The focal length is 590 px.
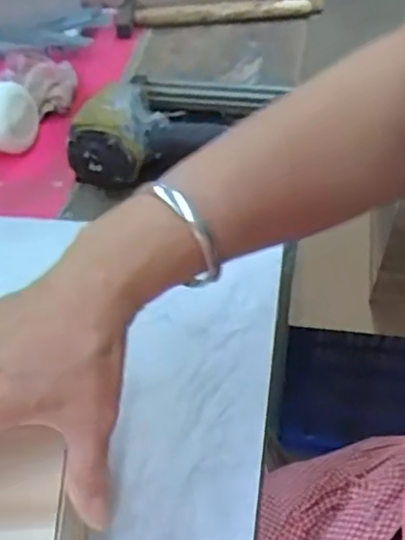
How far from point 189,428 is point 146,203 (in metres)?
0.168

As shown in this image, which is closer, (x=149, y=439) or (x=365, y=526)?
(x=365, y=526)

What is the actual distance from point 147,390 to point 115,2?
58.7 cm

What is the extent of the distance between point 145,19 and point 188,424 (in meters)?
0.585

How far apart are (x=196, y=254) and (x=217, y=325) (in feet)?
0.489

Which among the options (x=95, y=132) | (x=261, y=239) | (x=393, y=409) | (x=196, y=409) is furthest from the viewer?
(x=393, y=409)

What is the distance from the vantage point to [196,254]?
1.026ft

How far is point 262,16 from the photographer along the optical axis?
2.527ft

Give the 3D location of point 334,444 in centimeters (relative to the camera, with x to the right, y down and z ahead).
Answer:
(25.1, 33.0, 107.5)

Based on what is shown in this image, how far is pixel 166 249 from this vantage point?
30.1cm

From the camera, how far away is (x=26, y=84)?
65.7cm

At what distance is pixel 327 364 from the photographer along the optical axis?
2.876 ft

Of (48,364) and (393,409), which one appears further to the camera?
(393,409)

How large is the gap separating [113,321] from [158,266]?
0.036m

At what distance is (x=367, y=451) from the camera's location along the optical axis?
46.5cm

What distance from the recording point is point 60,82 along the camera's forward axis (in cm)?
67.8

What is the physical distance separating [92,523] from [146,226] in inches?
6.21

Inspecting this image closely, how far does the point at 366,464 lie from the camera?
0.447 m

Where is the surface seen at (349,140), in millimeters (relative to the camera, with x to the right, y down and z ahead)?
(75, -64, 312)

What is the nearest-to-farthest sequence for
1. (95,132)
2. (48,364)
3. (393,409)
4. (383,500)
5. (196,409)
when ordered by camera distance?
(48,364) < (383,500) < (196,409) < (95,132) < (393,409)

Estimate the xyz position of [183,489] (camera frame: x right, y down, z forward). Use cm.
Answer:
(-1.3, 14.3, 36.8)

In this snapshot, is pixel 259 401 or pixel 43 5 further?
pixel 43 5

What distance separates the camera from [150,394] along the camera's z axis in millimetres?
415
